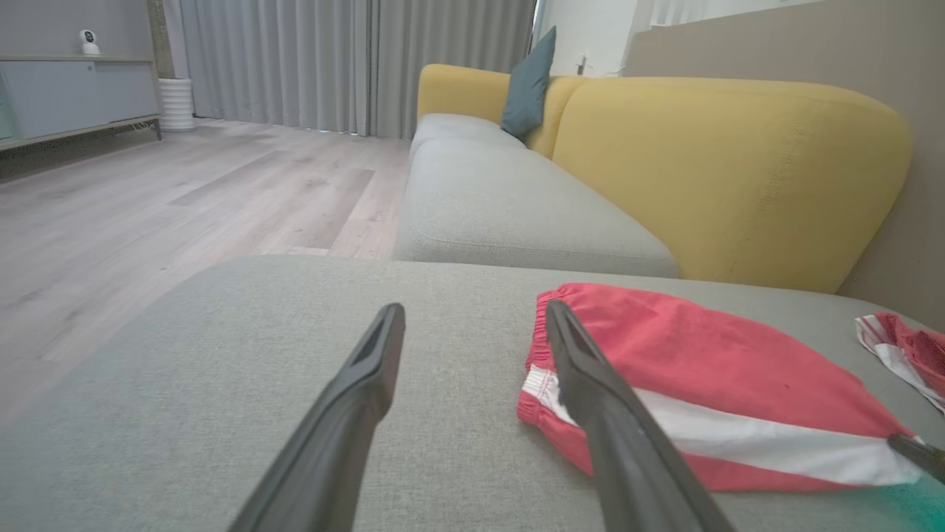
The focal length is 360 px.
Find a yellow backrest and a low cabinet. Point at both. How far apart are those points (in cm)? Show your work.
Yellow backrest: at (723, 163), depth ≈ 67.5 cm
Low cabinet: at (74, 95), depth ≈ 166.3 cm
Gap in the image plane ≈ 255.8 cm
Depth gap = 166.3 − 67.5 = 98.8 cm
Total distance = √(gap in the image plane² + depth gap²) = √(255.8² + 98.8²) = 274.2 cm
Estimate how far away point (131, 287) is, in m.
0.954
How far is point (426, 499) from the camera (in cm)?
20.2
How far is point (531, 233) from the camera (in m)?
0.683
